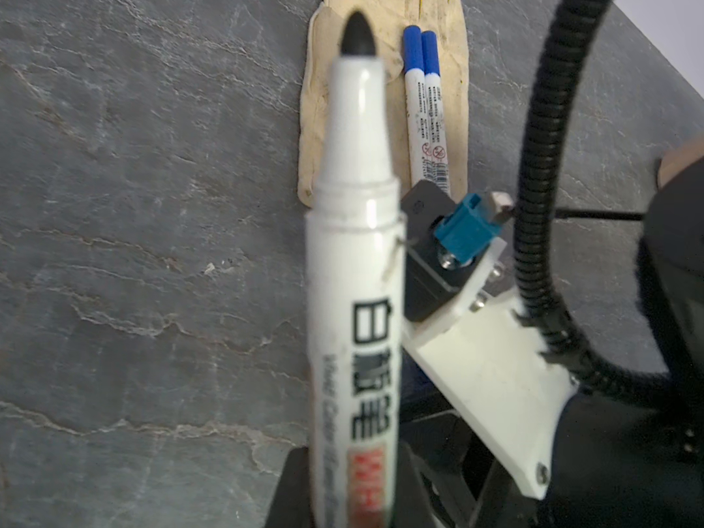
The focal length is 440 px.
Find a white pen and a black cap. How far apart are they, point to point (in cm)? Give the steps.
White pen: at (357, 220), depth ≈ 5.3 cm
Black cap: at (357, 35), depth ≈ 5.4 cm
Difference across the image ≈ 2.1 cm
Depth difference = 5.4 − 5.3 = 0.1 cm
Straight-line distance = √(difference across the image² + depth difference²) = √(2.1² + 0.1²) = 2.1 cm
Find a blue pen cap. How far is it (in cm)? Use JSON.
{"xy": [427, 38], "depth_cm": 31.9}
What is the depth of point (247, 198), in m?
0.237
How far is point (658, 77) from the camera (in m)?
0.576
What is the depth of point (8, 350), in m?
0.170
